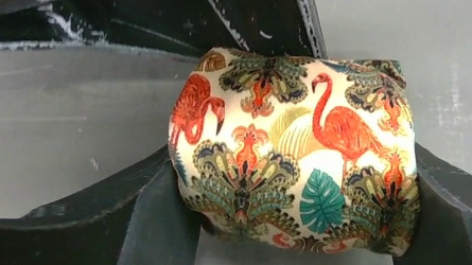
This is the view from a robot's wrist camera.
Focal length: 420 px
A gripper closing on the fabric needs an opening of about 6.2 cm.
